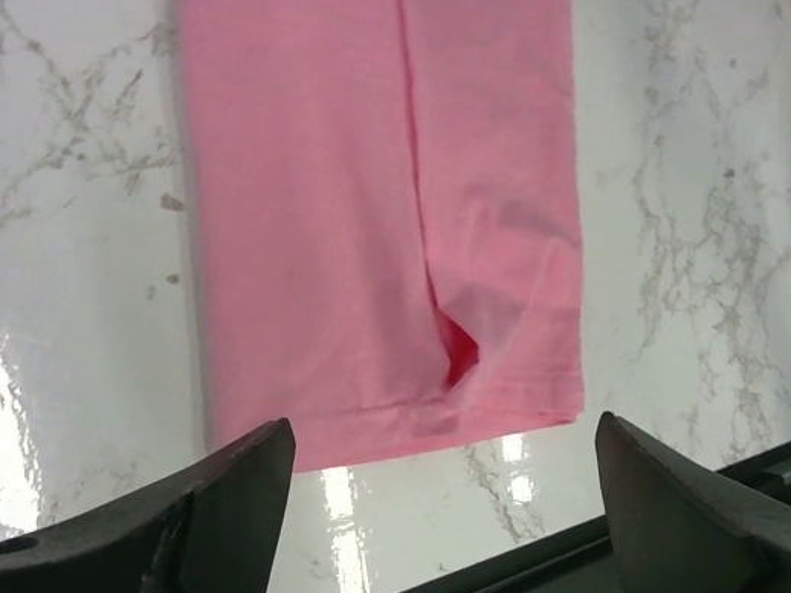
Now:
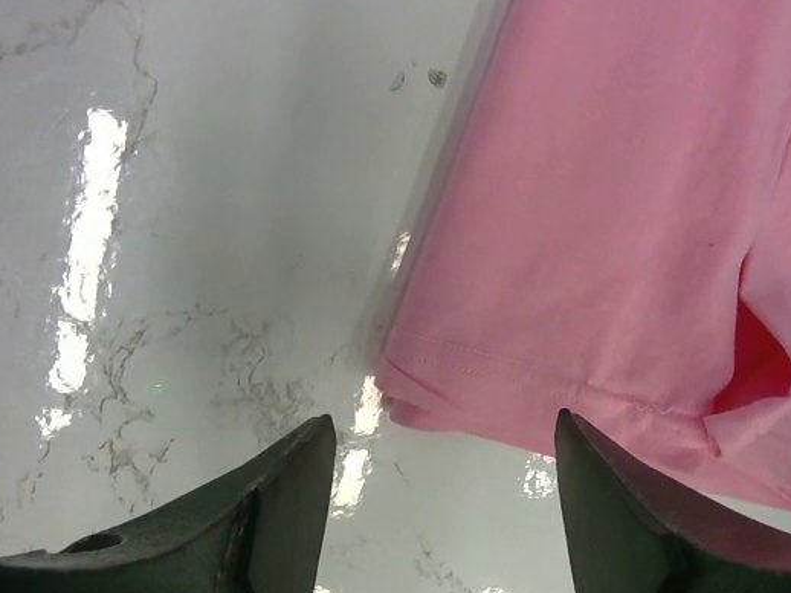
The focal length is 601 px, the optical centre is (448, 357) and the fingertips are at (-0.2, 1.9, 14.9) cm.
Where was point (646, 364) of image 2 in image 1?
[395, 378]
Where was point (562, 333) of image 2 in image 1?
[328, 386]
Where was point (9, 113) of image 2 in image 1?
out of view
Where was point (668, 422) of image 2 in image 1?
[425, 408]
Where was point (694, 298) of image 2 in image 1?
[403, 327]
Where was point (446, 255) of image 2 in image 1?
[228, 374]
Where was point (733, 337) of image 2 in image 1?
[438, 338]
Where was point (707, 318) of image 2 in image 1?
[417, 334]
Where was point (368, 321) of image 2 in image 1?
[200, 431]
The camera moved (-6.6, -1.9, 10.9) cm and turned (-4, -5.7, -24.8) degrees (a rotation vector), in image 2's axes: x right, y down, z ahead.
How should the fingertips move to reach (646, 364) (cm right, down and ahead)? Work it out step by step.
In image 1: (395, 378)
Lens distortion: small
With the camera's turn undone = (395, 378) rotated by (4, 5.7, 24.8) degrees = (458, 326)
Shift in x = 458 - 646 = -188 px
Pixels from centre = 458 - 448 = 10 px
Depth = (focal length · move right - pixels from centre · move ahead) / shift = (601 · (-6.6) - 10 · 10.9) / (-188) = (-3966.6 - 109) / (-188) = -4075.6 / (-188) = 21.7 cm
Right of the camera = (x - centre x) · depth / focal length = (646 - 448) · 21.7 / 601 = 7.1 cm
Down from the camera = (y - centre y) · depth / focal length = (364 - 357) · 21.7 / 601 = 0.3 cm
Offset = (right, down, depth) - fingertips = (7.1, 0.3, 21.7) - (-0.2, 1.9, 14.9) = (7.3, -1.6, 6.8) cm
If I closed now, would that point be between the fingertips? no
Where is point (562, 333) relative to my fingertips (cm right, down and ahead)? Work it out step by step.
In image 1: (328, 386)
Lens distortion: small
With the camera's turn undone = (328, 386) rotated by (4, 5.7, 24.8) degrees = (395, 305)
Shift in x = 395 - 562 = -167 px
Pixels from centre = 395 - 448 = -53 px
Depth = (focal length · move right - pixels from centre · move ahead) / shift = (601 · (-6.6) - (-53) · 10.9) / (-167) = (-3966.6 - (-577.7)) / (-167) = -3388.9 / (-167) = 20.3 cm
Right of the camera = (x - centre x) · depth / focal length = (562 - 448) · 20.3 / 601 = 3.9 cm
Down from the camera = (y - centre y) · depth / focal length = (333 - 357) · 20.3 / 601 = -0.8 cm
Offset = (right, down, depth) - fingertips = (3.9, -0.8, 20.3) - (-0.2, 1.9, 14.9) = (4.1, -2.7, 5.4) cm
If I closed now, would that point be between the fingertips? no
